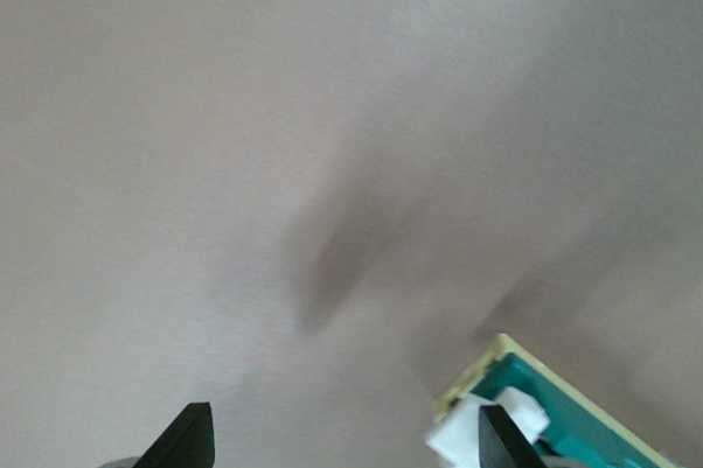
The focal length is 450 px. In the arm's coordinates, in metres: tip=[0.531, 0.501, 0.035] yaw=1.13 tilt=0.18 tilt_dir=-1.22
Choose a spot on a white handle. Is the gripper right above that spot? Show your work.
White handle: pixel (467, 446)
Where the gripper would land: (360, 363)
Error right in the image ≈ 0.043 m
Error up in the image ≈ -0.009 m
Image right, in the arm's axes = (cos(yaw), sin(yaw)) = (cos(1.13), sin(1.13)) = (0.427, 0.904)
Image up, in the arm's axes = (-sin(yaw), cos(yaw)) = (-0.904, 0.427)
Move = error right × image right + error up × image up = 0.043 × (0.427, 0.904) + (-0.009) × (-0.904, 0.427) = (0.026, 0.035) m
New position = tip + move = (0.531, 0.501) + (0.026, 0.035) = (0.557, 0.536) m
Distance to move = √(0.026² + 0.035²) = 0.044 m
Lined up (within 0.02 m)? 0.044 ≥ 0.02, so no
